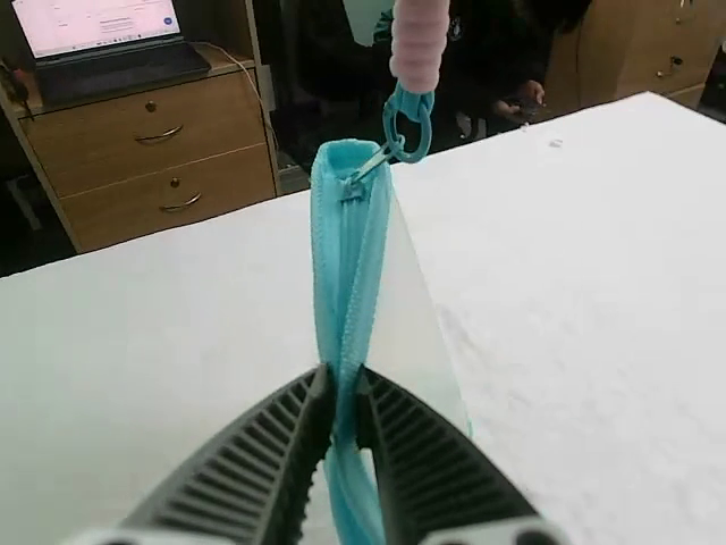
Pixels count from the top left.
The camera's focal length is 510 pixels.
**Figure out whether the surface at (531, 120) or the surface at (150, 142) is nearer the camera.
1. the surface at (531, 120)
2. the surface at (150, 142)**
2

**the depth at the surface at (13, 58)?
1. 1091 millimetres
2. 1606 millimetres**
1

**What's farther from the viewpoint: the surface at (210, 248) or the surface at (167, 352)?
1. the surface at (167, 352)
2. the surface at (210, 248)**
2

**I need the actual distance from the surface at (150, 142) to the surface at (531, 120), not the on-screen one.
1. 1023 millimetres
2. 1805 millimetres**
1

